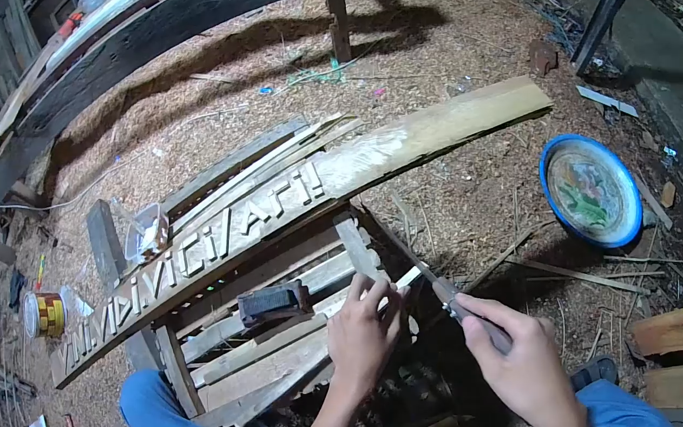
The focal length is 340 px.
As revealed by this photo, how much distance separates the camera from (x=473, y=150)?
0.947 m

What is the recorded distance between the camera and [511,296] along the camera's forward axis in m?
0.752

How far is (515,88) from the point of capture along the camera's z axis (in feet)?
1.529

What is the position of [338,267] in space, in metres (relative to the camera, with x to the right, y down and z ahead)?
(-0.005, 0.077, 0.479)

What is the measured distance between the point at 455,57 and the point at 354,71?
0.389m

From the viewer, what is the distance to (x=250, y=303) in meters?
0.444

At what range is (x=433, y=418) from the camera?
2.233 ft

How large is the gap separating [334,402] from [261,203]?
0.947ft

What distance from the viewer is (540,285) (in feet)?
2.445

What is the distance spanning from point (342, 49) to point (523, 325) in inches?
45.03

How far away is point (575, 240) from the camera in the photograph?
2.506ft

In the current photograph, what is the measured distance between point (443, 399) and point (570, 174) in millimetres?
768

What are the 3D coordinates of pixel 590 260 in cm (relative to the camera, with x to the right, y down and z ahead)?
(69.0, 11.4, 73.7)

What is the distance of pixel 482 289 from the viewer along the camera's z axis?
773 mm

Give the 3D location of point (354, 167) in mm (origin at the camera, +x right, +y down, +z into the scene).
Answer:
(17, -64, 466)

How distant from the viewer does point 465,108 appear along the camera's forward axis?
46.9 centimetres

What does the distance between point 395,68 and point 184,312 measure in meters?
1.056

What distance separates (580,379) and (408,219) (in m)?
0.600
